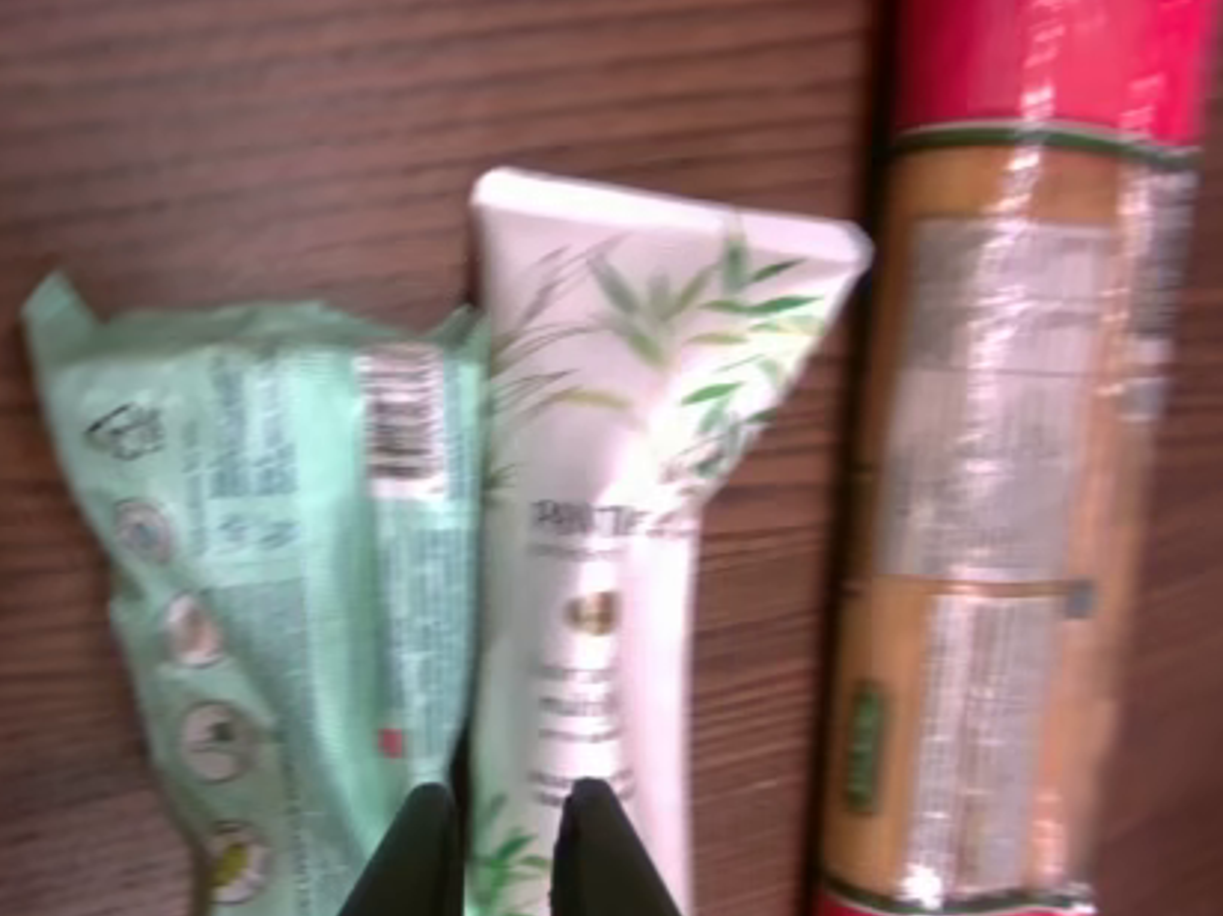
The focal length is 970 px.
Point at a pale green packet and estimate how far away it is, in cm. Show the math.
Position in the image: (263, 426)
Edge pixels: (122, 651), (475, 563)
Apparent size = √((475 − 122)² + (651 − 563)²) = 364 px
Real size ≈ 6.3 cm
Depth = focal length × real size ÷ apparent size = 970 × 6.3 ÷ 364 = 16.8 cm
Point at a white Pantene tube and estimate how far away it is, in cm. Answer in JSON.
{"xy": [659, 298], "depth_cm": 18.3}
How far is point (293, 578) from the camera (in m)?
0.168
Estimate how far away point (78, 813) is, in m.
0.184
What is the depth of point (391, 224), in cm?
19.3
